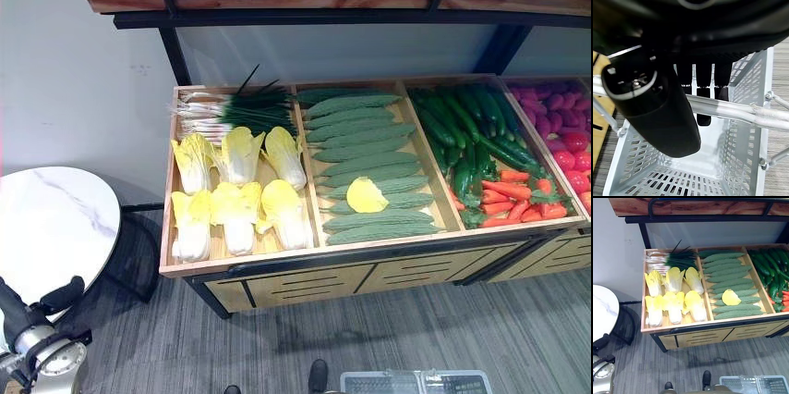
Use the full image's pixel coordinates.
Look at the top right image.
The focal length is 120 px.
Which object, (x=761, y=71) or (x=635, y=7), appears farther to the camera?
(x=761, y=71)

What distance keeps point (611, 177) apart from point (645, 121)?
9.43 inches

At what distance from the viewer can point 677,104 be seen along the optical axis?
0.070 meters

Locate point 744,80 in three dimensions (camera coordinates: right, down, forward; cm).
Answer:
(14.2, -4.7, 32.6)

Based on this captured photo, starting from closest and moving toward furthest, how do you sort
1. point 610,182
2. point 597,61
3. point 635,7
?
1. point 635,7
2. point 610,182
3. point 597,61

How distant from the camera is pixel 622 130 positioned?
23.4cm

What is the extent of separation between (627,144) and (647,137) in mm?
204

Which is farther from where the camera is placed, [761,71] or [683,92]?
[761,71]

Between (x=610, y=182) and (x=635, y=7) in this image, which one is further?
(x=610, y=182)

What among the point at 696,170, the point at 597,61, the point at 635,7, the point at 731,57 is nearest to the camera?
the point at 635,7

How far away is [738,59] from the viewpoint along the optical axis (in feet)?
0.234

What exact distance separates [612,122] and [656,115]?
0.178 m

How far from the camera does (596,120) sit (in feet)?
1.817

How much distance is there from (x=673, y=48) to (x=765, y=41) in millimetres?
40

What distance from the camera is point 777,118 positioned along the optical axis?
9.7cm

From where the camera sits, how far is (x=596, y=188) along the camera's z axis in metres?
0.546

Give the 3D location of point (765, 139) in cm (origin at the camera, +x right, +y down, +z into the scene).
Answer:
(11.9, 6.7, 19.2)

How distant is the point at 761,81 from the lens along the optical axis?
229 mm

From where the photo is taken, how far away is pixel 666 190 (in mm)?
272

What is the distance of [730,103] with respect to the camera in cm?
10.3

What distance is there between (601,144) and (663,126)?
673 mm

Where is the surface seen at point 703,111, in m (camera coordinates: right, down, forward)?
(0.011, 0.012, 0.105)

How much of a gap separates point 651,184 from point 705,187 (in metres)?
0.124
